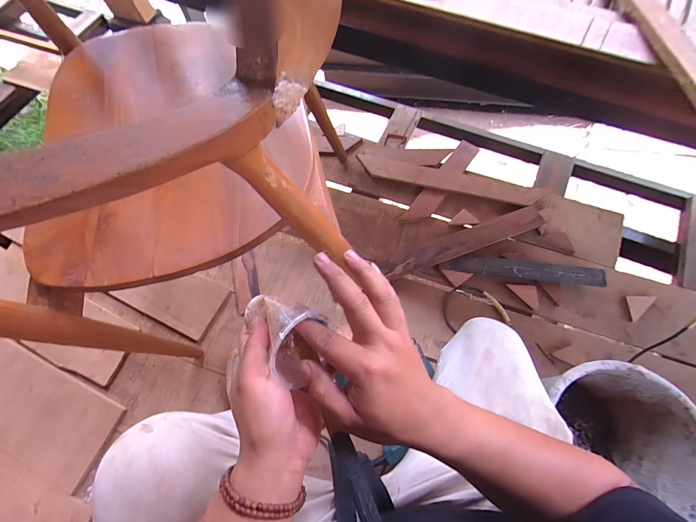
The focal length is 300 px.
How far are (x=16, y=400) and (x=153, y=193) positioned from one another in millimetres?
767

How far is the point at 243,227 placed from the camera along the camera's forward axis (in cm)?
39.5

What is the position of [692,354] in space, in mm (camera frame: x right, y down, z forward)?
(829, 225, 728)

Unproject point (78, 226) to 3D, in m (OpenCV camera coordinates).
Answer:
(-0.354, -0.046, 0.397)

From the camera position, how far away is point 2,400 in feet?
2.440

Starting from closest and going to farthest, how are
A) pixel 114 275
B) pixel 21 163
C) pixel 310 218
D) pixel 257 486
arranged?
pixel 21 163, pixel 257 486, pixel 310 218, pixel 114 275

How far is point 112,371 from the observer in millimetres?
763

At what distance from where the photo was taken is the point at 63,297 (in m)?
0.400

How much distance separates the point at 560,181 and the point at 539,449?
2.811ft

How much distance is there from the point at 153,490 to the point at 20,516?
2.522 ft

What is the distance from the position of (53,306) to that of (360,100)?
40.83 inches

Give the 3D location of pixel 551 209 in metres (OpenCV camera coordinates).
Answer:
(0.600, -0.151, 0.891)

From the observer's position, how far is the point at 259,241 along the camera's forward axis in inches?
15.70

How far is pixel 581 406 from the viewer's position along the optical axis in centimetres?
62.1

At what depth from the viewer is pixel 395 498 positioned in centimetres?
37.6

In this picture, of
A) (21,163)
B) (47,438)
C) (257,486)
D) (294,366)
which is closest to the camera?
(21,163)

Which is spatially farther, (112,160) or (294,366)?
(294,366)

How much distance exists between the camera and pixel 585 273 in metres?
0.758

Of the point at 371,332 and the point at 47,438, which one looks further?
the point at 47,438

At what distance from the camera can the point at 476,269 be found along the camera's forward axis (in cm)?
80.4

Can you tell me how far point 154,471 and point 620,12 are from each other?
2.603 feet

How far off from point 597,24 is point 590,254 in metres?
0.625

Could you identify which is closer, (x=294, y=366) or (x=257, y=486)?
(x=257, y=486)
